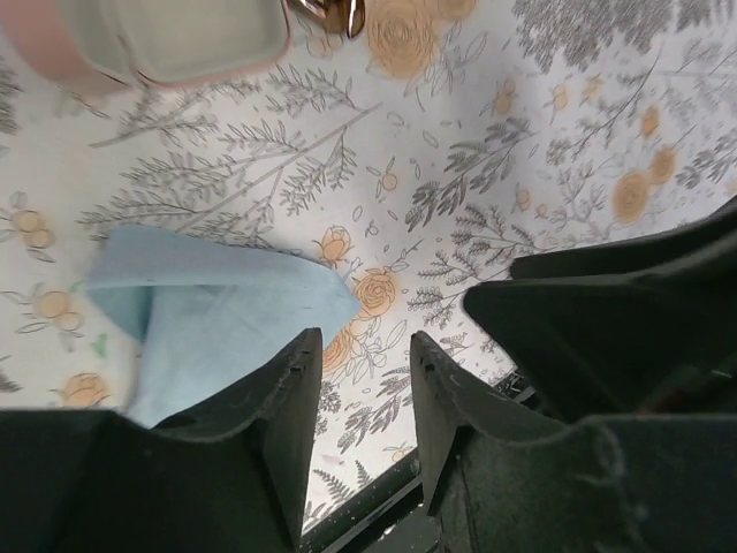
The open pink case at (173, 40) lies to the gripper's left.
From the look of it, the open pink case at (173, 40) is 0.192 m from the camera.
